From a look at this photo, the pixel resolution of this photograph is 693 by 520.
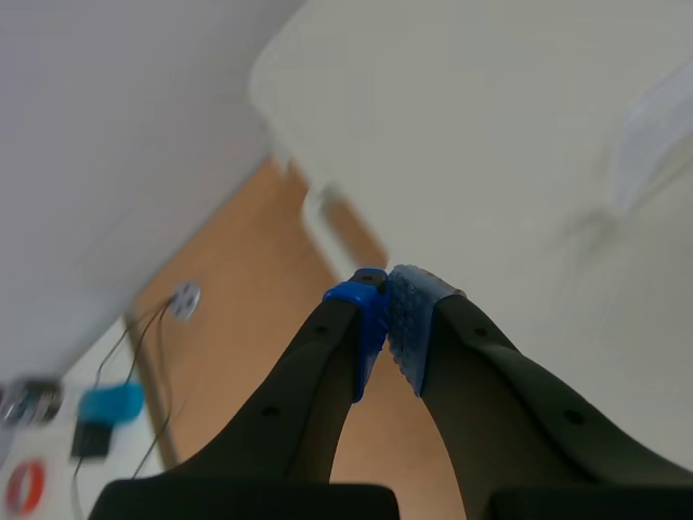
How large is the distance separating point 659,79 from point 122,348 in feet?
2.820

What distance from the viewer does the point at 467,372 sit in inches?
3.36

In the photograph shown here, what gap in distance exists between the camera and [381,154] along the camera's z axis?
36.2cm

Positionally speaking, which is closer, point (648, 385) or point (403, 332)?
point (403, 332)

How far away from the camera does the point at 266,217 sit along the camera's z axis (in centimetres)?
72.5

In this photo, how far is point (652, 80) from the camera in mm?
272

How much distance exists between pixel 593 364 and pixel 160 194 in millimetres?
677

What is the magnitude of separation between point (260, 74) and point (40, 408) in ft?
1.811

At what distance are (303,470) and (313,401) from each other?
0.011 metres

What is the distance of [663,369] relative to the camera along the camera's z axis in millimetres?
224

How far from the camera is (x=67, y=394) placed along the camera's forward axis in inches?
25.16

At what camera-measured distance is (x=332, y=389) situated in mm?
86

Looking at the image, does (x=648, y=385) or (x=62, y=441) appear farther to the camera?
(x=62, y=441)

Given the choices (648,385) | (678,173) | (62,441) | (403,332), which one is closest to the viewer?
(403,332)

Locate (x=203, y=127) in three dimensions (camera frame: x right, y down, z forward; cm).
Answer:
(-23.1, -22.2, 66.5)

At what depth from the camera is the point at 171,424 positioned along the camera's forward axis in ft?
2.271

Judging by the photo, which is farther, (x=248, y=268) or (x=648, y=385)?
(x=248, y=268)

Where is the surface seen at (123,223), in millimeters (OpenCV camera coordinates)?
(-380, -76, 711)

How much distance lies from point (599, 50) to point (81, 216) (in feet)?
2.307

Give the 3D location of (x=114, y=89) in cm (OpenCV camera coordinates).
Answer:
(-31.6, -24.0, 56.4)

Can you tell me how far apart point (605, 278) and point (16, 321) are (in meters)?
0.882

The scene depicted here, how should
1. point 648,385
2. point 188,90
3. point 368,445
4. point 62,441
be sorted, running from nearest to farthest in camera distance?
1. point 648,385
2. point 368,445
3. point 188,90
4. point 62,441

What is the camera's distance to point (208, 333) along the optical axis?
711 mm
